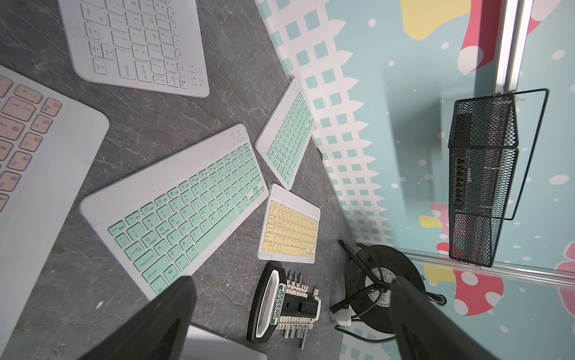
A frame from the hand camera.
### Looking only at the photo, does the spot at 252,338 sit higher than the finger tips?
No.

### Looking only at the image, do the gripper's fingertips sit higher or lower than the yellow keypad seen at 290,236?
The gripper's fingertips are lower in the image.

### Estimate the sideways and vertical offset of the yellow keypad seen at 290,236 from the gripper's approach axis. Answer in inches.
The gripper should go 0.1 in to the right and 10.1 in down.

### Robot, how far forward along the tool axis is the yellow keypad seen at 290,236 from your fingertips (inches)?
The yellow keypad seen at 290,236 is 12.1 in ahead.

